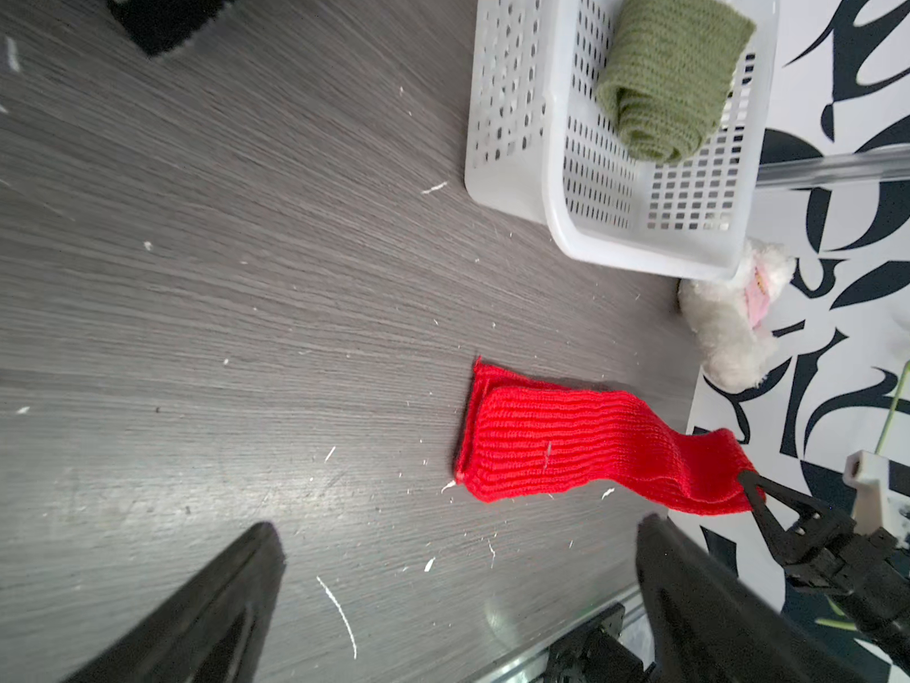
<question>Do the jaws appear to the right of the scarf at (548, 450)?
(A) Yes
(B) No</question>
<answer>B</answer>
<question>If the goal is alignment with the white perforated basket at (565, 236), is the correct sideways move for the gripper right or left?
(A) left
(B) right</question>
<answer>B</answer>
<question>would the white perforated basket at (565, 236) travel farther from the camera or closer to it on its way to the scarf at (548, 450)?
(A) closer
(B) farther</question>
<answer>B</answer>
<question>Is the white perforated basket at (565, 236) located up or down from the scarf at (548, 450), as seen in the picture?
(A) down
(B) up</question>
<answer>B</answer>
